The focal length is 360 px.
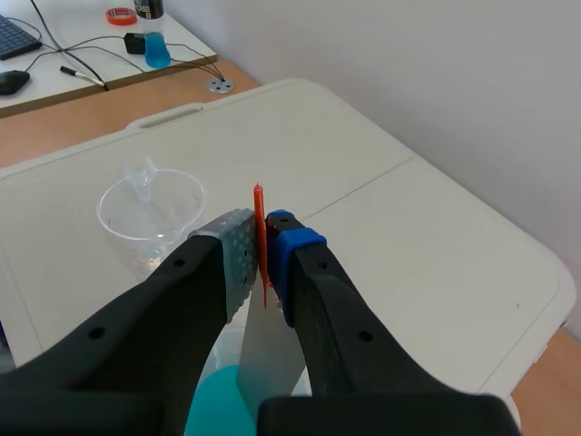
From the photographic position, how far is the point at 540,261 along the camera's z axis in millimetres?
452

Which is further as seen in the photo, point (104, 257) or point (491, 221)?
point (491, 221)

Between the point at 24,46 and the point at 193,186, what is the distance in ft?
3.21

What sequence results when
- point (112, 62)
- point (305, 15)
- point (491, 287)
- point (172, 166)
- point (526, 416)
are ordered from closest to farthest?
point (491, 287) < point (172, 166) < point (526, 416) < point (305, 15) < point (112, 62)

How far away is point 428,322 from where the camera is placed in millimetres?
381

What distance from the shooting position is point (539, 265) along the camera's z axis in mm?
447

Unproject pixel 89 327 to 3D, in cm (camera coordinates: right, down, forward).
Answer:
(-3.8, 2.1, 6.5)

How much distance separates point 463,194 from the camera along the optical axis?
1.679 feet

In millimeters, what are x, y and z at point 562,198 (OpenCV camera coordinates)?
(421, -28, 553)

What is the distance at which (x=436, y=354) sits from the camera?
35.9 cm

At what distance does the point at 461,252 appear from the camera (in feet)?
1.46

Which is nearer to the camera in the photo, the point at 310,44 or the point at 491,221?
the point at 491,221

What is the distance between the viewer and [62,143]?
0.77 meters

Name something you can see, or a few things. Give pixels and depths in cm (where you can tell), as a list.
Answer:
- plate (265, 355)
- blue liquid (219, 410): 28.8 cm
- clear empty beaker (150, 212)
- small blue flask (156, 50): 98.2 cm

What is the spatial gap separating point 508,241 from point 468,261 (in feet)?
0.25

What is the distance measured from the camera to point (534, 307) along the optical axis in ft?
1.34

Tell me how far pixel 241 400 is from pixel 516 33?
58.4 cm

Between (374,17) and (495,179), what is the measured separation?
14.45 inches
